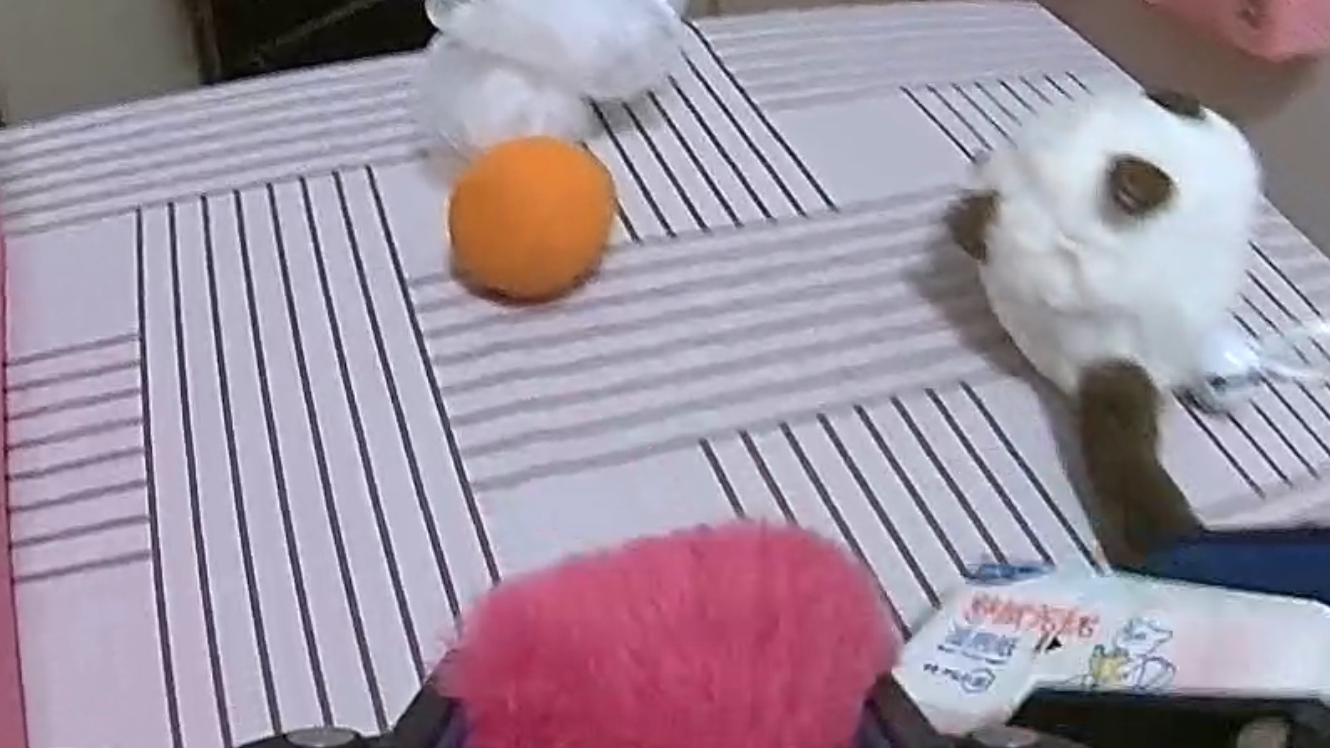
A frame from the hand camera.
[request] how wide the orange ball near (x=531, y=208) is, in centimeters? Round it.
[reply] Approx. 4 cm.
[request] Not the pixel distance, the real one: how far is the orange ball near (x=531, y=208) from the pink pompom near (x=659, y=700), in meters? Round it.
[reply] Approx. 0.20 m.
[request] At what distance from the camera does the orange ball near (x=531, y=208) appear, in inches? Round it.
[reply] Approx. 12 in.
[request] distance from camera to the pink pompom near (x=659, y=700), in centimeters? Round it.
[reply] Approx. 13 cm.
